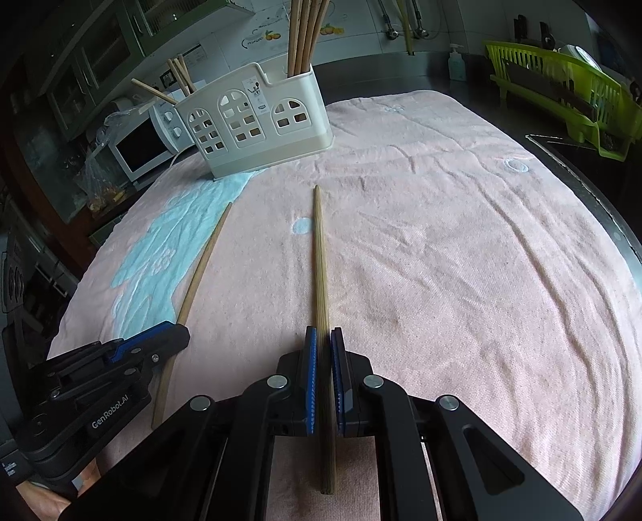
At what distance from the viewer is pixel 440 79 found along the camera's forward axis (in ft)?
2.080

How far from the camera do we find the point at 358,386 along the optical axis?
76mm

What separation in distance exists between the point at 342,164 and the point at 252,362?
0.213m

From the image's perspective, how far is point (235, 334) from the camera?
15.0 cm

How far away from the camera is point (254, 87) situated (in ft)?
0.729

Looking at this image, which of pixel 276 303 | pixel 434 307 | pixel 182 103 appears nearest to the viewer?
pixel 434 307

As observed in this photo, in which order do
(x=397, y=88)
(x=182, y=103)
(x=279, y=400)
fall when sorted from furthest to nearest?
(x=397, y=88) → (x=182, y=103) → (x=279, y=400)

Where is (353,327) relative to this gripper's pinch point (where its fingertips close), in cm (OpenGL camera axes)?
(1.7, 0.7, -0.2)

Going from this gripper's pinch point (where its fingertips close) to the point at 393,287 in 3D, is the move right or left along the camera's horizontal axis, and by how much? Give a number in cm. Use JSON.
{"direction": "right", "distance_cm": 4.1}

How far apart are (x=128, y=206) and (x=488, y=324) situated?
110.7 centimetres

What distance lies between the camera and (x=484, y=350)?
9.9cm

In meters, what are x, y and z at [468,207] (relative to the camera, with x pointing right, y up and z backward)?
(0.114, 0.050, -0.161)

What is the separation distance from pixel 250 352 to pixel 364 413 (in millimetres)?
92

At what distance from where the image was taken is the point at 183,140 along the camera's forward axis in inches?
28.00

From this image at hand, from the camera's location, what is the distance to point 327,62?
0.754 metres

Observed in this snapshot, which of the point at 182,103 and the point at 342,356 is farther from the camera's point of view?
the point at 182,103

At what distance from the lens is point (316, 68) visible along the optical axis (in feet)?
2.549

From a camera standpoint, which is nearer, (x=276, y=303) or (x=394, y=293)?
(x=394, y=293)

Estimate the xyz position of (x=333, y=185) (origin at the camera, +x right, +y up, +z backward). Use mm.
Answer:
(12, 83, -225)

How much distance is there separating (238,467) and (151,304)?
21.5 cm

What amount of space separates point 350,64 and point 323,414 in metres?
1.147

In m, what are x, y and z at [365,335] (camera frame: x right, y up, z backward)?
(0.024, -0.033, -0.126)

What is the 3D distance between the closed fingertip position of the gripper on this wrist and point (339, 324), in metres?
0.014

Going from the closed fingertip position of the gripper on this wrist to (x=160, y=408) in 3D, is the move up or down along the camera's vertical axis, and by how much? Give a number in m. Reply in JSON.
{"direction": "down", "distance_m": 0.057}

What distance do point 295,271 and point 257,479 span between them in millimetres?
138

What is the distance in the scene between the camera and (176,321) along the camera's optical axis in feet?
0.572

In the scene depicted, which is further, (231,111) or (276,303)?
(231,111)
